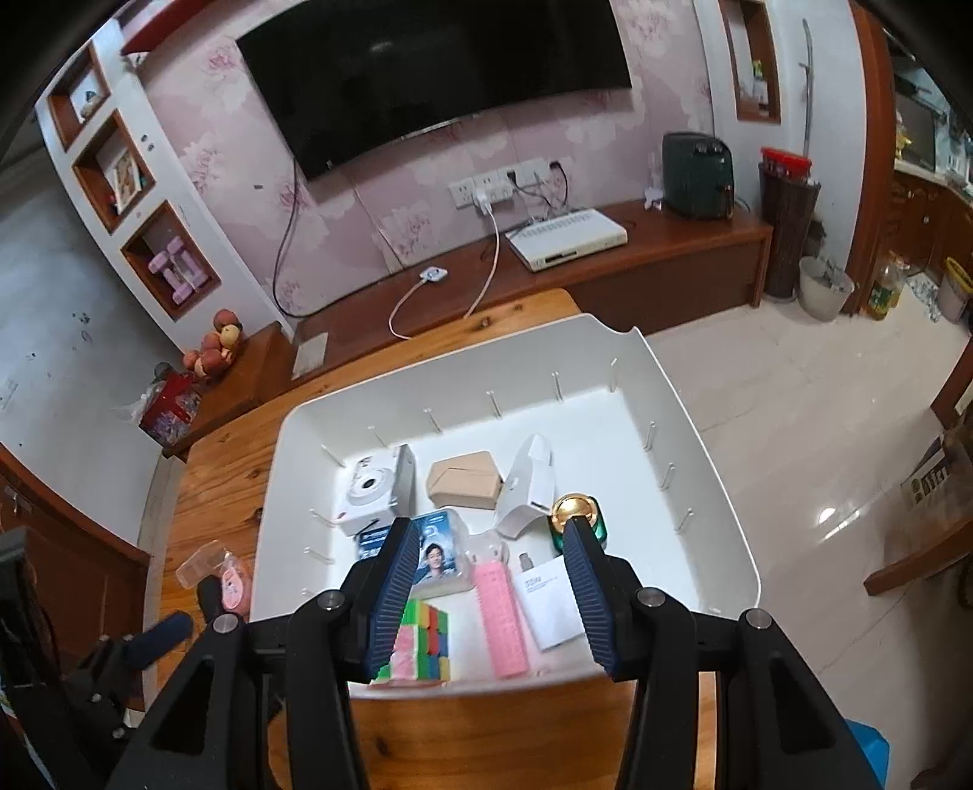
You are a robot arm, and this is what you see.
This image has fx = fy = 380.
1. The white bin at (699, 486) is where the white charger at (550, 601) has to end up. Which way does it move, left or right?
right
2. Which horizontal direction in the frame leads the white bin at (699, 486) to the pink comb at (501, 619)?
left
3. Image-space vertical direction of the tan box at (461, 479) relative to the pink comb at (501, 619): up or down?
up
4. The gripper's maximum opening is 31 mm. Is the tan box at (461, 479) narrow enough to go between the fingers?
No
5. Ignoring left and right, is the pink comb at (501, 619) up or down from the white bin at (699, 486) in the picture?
down
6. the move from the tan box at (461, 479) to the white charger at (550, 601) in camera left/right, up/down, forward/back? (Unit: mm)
61 to the right, 69 down, 75 back
